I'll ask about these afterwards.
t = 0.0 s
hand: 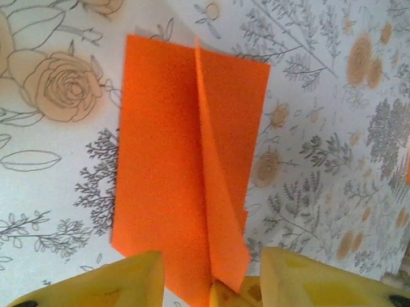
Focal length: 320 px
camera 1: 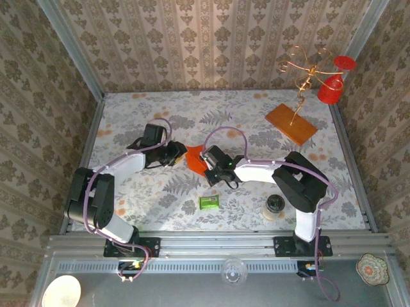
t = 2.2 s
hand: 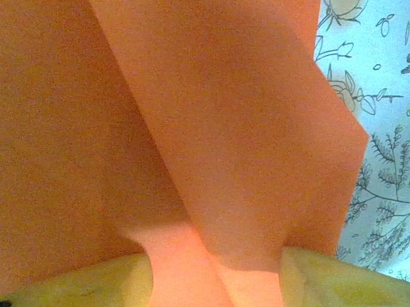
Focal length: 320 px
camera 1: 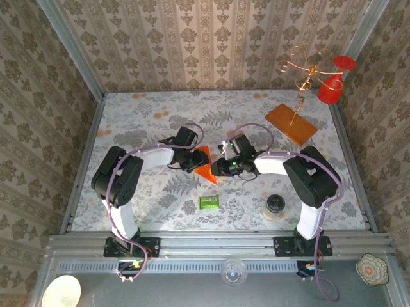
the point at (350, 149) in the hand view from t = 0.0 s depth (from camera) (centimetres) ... 32
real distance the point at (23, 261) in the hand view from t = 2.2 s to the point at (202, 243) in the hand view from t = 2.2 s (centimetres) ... 5
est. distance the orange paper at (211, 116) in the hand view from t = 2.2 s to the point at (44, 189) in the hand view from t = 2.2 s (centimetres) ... 4
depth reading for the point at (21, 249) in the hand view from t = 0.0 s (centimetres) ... 13
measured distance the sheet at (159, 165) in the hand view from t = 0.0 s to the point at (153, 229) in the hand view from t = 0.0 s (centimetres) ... 4
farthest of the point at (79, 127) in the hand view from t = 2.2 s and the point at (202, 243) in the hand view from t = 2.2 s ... point at (202, 243) in the hand view from t = 2.2 s
